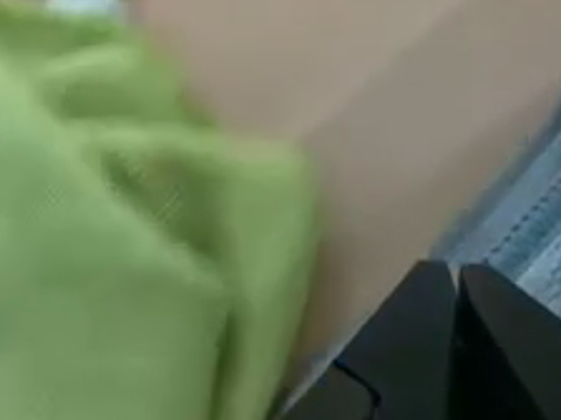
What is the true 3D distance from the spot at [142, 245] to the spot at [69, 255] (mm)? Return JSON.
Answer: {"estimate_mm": 14}
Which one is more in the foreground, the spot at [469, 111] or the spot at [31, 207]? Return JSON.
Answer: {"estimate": "spot at [31, 207]"}
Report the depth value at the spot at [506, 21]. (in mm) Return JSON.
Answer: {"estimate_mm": 208}
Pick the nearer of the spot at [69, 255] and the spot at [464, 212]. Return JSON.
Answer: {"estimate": "spot at [69, 255]"}
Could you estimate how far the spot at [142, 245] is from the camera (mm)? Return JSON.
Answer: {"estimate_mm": 172}
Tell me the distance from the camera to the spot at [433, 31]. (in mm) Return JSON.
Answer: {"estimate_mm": 207}
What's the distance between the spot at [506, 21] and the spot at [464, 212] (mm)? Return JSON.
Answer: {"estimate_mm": 53}
